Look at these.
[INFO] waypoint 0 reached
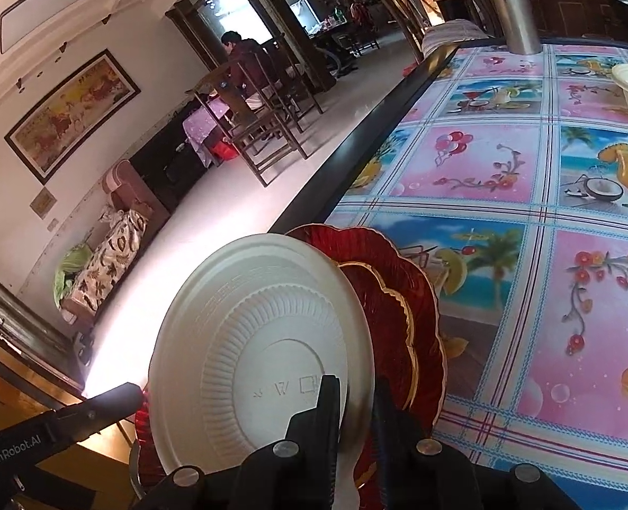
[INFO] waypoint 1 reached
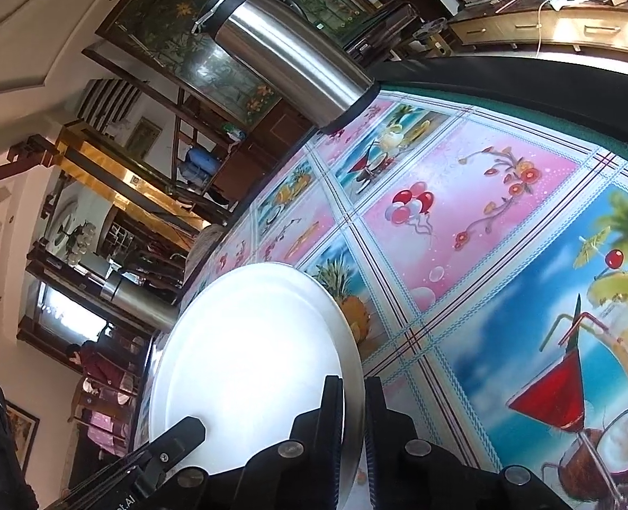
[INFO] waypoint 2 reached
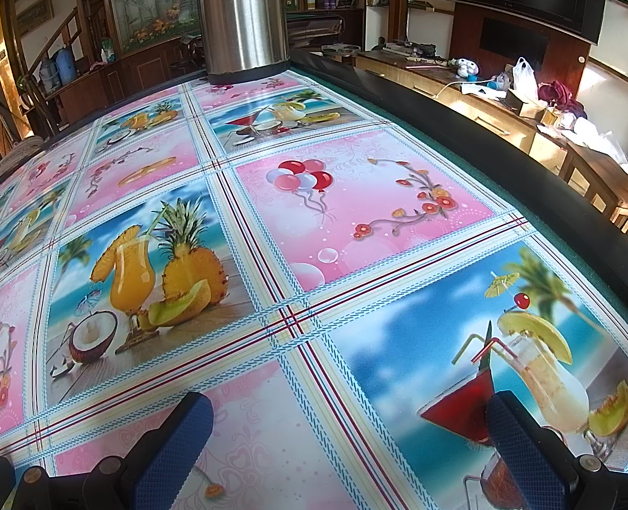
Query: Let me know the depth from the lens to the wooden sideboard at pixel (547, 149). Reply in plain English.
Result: It's roughly 1.27 m from the lens.
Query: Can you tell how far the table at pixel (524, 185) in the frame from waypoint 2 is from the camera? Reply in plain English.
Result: Approximately 0.19 m.
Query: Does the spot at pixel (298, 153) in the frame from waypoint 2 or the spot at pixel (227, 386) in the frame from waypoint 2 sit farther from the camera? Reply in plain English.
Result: The spot at pixel (298, 153) in the frame from waypoint 2 lies farther out.
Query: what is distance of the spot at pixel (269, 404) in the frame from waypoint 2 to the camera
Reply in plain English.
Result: Depth: 0.11 m.
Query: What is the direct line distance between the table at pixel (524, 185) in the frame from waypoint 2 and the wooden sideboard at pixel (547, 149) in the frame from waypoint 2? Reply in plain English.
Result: My estimate is 1.56 m.
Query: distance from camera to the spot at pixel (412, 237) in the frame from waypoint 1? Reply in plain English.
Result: Around 0.20 m.
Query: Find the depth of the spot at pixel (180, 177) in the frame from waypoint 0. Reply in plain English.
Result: 3.81 m, roughly.
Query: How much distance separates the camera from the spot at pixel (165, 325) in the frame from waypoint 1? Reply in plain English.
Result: The spot at pixel (165, 325) in the frame from waypoint 1 sits about 0.66 m away.
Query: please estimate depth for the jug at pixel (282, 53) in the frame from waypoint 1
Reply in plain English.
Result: It's 0.42 m away.
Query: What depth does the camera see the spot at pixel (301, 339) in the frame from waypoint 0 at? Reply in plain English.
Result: Close to 0.17 m.
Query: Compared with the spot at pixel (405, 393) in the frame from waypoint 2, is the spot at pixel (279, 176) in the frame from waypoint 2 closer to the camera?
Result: No
